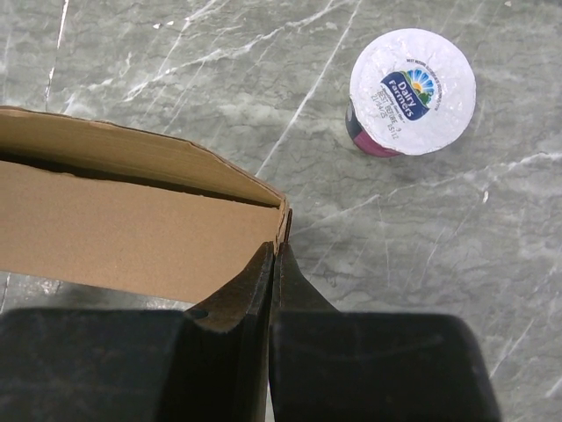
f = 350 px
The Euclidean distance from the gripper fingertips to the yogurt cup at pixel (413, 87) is 128 mm.
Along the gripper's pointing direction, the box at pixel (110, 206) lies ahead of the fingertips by 21 mm.
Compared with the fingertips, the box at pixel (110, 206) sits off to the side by 77 mm left.
